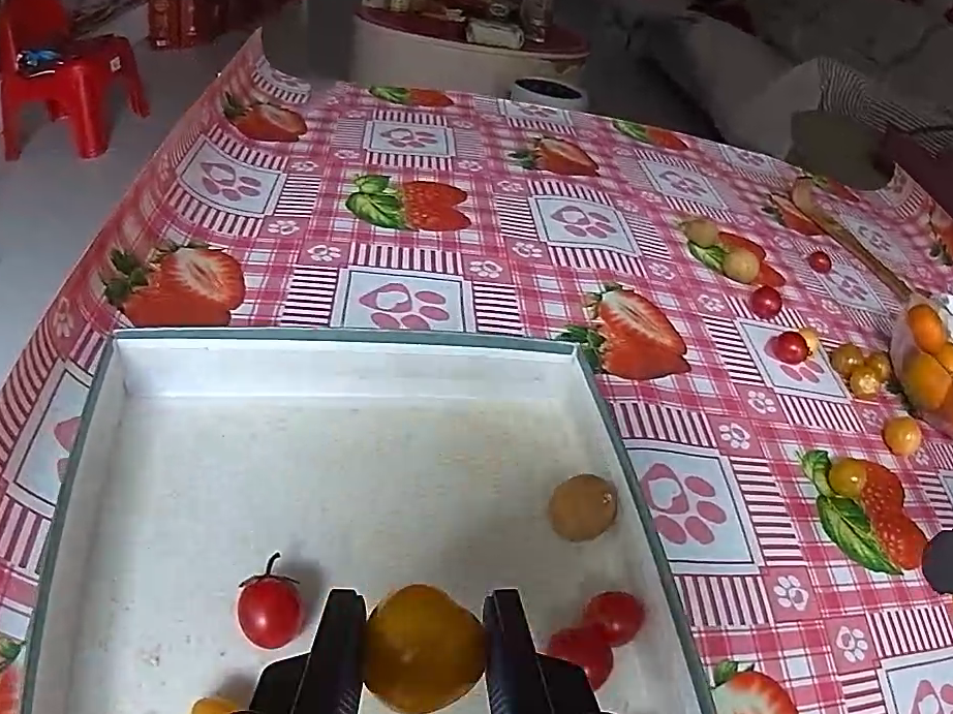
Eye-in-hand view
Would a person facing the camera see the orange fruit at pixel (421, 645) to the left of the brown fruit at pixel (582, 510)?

no

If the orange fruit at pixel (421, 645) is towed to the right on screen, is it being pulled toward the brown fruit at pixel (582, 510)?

yes

